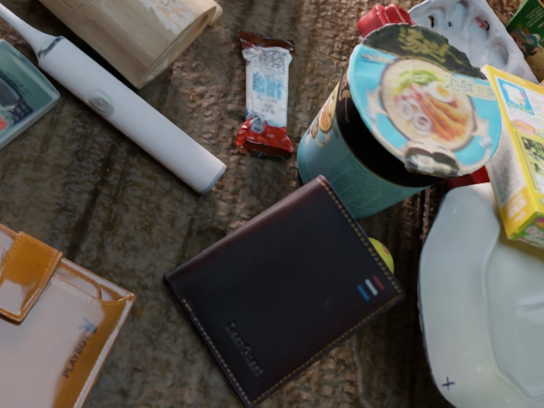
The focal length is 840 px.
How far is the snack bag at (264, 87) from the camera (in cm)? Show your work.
Edge pixels: (268, 37), (264, 156)
Actual size ≈ 8.7 cm
Size in pixels = √((268 - 264)² + (156 - 37)²) = 119 px
Depth = focal length · actual size / size in pixels = 840 · 8.7 / 119 = 61.4 cm
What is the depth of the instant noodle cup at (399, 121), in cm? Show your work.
Edge pixels: (462, 52), (349, 213)
Actual size ≈ 13.4 cm
Size in pixels = √((462 - 349)² + (213 - 52)²) = 197 px
Depth = focal length · actual size / size in pixels = 840 · 13.4 / 197 = 57.1 cm
